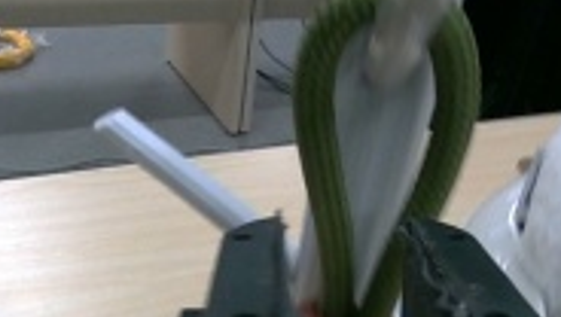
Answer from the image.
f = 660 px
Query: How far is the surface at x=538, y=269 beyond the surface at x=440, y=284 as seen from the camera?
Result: Approx. 118mm
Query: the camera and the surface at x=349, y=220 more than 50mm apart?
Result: Yes
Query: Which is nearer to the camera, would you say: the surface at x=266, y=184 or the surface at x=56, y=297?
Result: The surface at x=56, y=297
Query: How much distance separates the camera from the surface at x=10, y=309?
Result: Approx. 301mm
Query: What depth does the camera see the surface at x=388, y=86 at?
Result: Approx. 89mm
